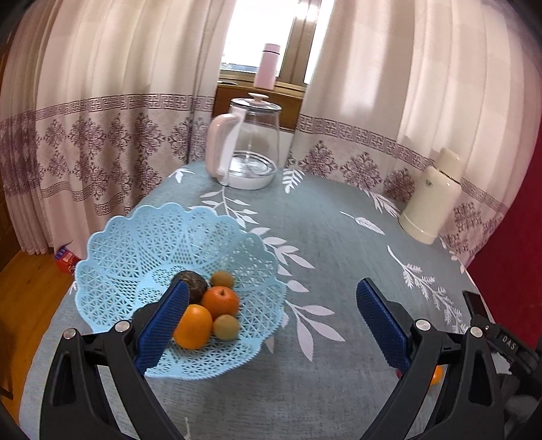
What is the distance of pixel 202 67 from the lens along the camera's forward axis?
502 mm

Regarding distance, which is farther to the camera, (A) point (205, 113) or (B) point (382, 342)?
(A) point (205, 113)

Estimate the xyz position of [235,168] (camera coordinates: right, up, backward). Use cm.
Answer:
(-8.0, 11.6, -46.9)

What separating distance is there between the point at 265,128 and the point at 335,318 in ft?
1.248

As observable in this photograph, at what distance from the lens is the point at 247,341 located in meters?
0.173

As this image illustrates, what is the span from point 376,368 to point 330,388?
0.067 meters

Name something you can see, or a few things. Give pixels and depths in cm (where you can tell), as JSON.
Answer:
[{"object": "pale blue lattice basket", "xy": [133, 244], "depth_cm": 22.5}, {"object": "glass kettle", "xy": [250, 146]}, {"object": "tangerine", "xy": [221, 302], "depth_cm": 19.7}, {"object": "dark fruit", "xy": [193, 288]}]

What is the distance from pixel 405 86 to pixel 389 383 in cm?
71.9

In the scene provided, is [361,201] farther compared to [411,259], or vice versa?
[361,201]

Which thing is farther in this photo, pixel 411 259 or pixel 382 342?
pixel 411 259

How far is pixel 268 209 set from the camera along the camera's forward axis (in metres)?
0.415

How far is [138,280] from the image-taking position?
8.38 inches

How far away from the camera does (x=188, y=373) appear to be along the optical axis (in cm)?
12.4

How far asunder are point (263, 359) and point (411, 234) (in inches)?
18.84

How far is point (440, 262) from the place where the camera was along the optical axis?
0.393m

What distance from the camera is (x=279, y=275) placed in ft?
0.939

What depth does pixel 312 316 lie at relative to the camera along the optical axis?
0.242 metres

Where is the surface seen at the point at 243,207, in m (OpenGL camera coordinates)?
(-0.052, 0.023, -0.401)
